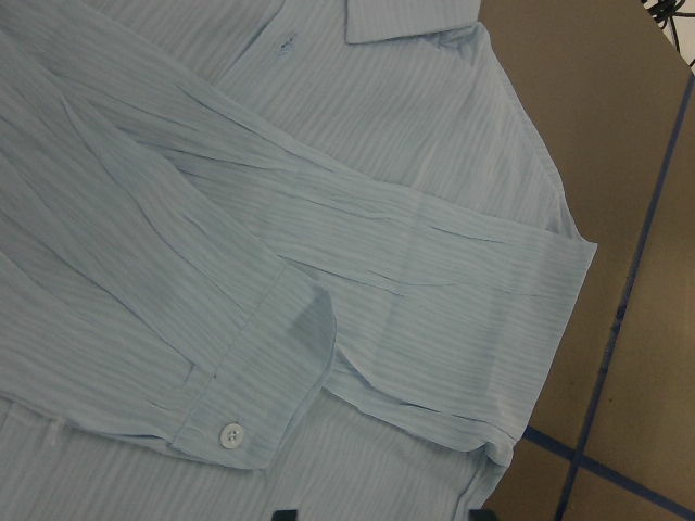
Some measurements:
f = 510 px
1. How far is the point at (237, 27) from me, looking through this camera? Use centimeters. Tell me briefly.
From the lens, the point at (237, 27) is about 26.9 centimeters away.
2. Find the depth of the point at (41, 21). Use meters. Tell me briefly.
The z-distance from the camera to the point at (41, 21) is 0.222 meters.
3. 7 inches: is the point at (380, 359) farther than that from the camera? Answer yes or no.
yes
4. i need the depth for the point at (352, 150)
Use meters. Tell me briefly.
The z-distance from the camera to the point at (352, 150) is 0.305 meters.
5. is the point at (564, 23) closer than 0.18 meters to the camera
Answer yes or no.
no
